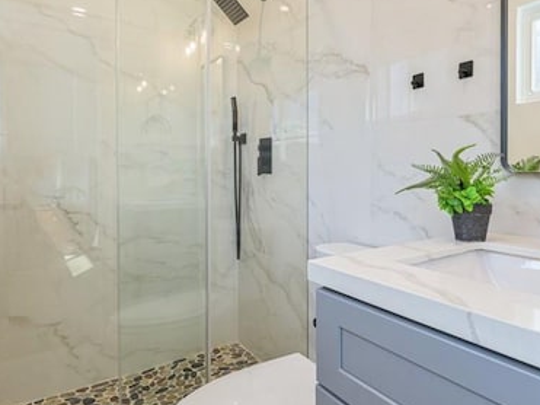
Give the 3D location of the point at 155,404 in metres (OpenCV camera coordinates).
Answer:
(-0.44, 0.82, 1.78)

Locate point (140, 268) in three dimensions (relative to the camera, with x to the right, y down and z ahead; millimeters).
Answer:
(-542, 285, 1893)

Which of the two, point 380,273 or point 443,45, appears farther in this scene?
point 443,45

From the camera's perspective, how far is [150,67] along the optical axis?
2021 millimetres

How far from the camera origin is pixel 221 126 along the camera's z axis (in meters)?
2.27

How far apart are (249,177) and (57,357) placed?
4.10 ft

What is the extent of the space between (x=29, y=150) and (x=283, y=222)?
121cm

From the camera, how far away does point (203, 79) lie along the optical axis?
6.76 feet

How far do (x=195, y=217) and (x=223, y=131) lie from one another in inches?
23.0

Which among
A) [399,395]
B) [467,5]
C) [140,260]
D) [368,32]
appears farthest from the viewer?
[140,260]

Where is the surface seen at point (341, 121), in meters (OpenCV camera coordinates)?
(0.31, -0.35, 1.65)

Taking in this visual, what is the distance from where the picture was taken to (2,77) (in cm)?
199

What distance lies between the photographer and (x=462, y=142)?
1.15m

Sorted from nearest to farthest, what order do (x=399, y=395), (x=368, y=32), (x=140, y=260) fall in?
(x=399, y=395), (x=368, y=32), (x=140, y=260)

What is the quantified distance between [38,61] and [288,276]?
1.55m

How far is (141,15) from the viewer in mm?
1999

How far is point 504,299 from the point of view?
0.54m

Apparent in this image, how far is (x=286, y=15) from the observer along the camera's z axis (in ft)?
6.49

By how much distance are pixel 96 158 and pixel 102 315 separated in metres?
0.79

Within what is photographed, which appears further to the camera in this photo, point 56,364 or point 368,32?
point 56,364

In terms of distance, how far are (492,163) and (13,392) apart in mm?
2255

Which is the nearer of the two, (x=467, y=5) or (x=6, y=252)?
(x=467, y=5)

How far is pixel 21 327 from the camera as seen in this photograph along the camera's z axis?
209cm
